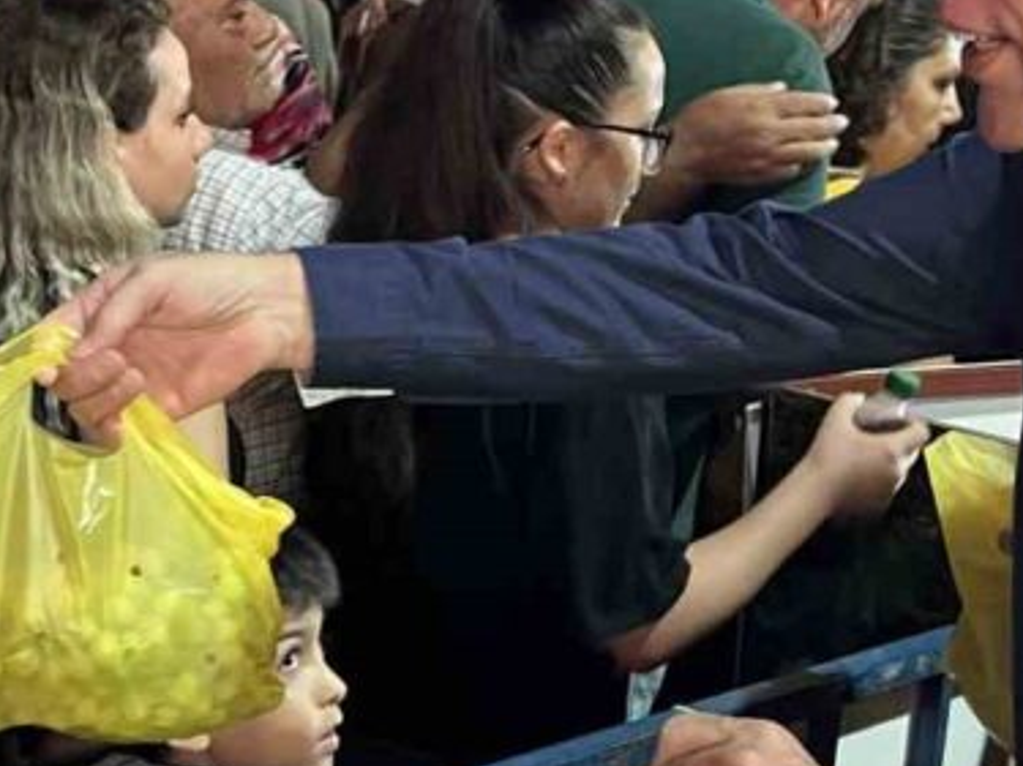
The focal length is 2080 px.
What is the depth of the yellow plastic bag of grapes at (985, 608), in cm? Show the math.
Edge pixels: (992, 438), (992, 739)
Physical size: about 34.7 cm
Apparent size = 739 - 438 = 301 px
Distance = focal length * physical size / apparent size = 2080 * 34.7 / 301 = 239.8 cm
